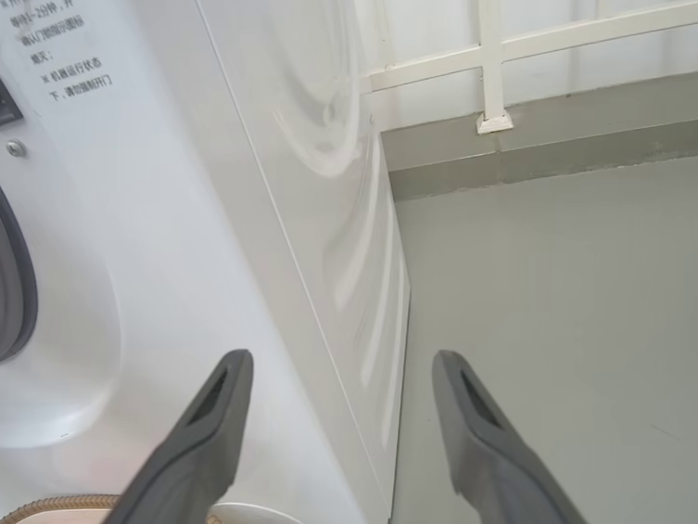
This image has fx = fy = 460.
**Question:** How far off is the point at (474, 19) from whoever took this picture?
A) 111.0 centimetres B) 505.9 centimetres C) 237.0 centimetres
**Answer:** A)

**Question:** How far off is the point at (382, 411) from whoever took this picture?
A) 48.7 centimetres B) 28.4 centimetres
**Answer:** A)

**Question:** How far off is the point at (170, 414) from whoever took this picture?
A) 60.1 centimetres B) 31.8 centimetres
**Answer:** B)

